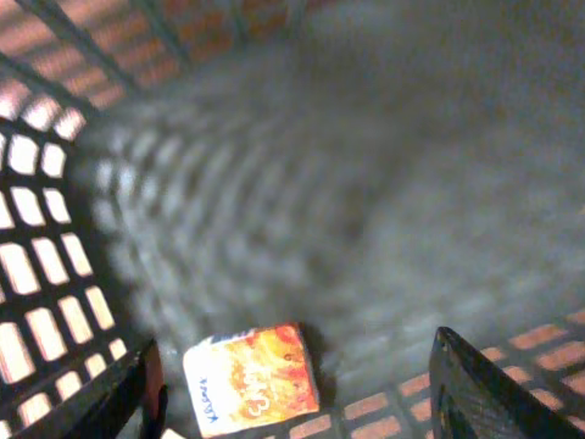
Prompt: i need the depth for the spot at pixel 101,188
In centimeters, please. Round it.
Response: 26 centimeters.

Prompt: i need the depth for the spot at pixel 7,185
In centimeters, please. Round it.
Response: 20 centimeters.

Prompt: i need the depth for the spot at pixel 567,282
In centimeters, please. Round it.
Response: 25 centimeters.

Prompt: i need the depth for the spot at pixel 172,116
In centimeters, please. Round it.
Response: 26 centimeters.

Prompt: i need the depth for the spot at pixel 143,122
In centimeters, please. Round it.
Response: 26 centimeters.

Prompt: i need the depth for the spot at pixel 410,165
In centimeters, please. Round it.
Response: 26 centimeters.

